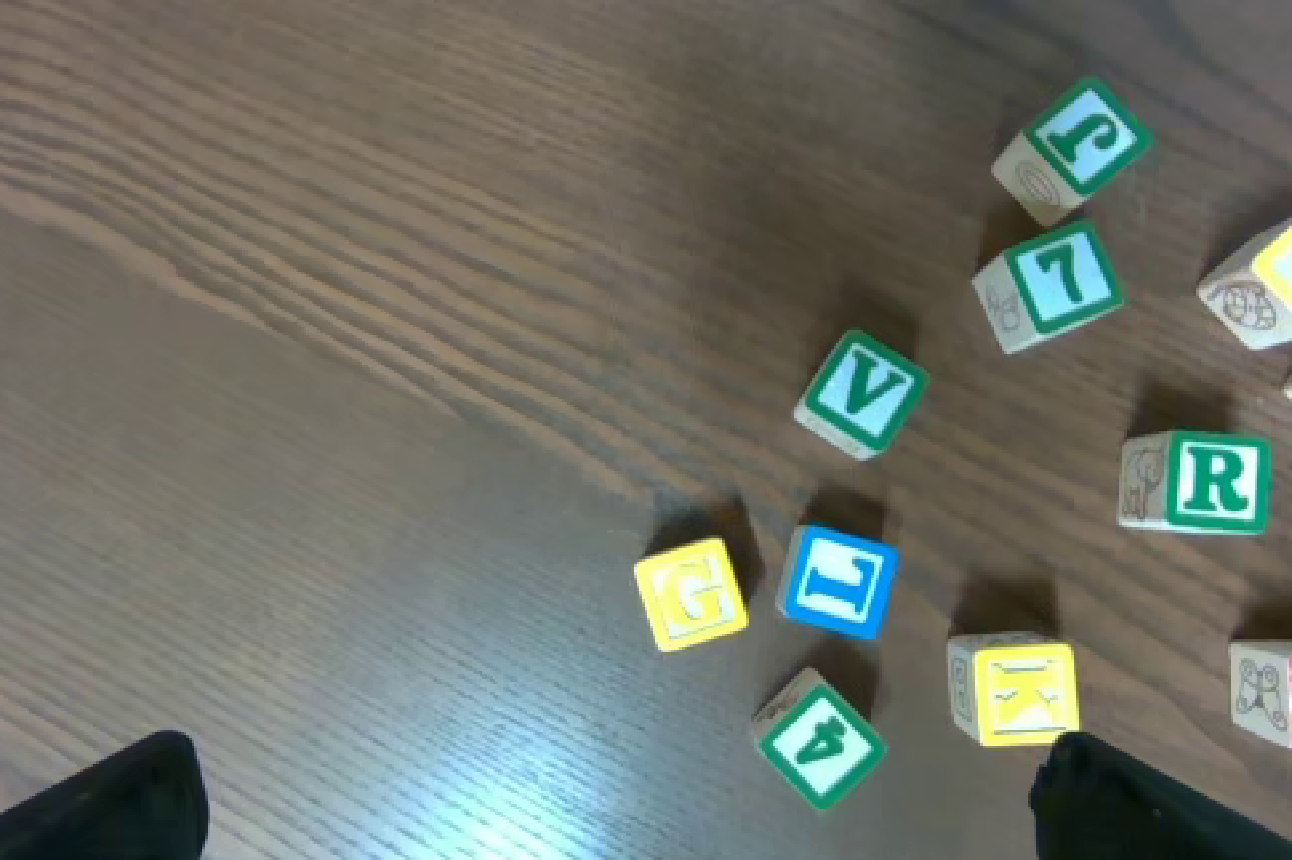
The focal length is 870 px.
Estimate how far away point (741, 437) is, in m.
0.31
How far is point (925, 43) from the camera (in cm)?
30.7
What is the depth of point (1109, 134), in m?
0.27
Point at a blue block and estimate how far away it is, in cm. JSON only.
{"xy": [837, 576], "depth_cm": 27.1}
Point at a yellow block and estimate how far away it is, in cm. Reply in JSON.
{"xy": [685, 576], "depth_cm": 27.6}
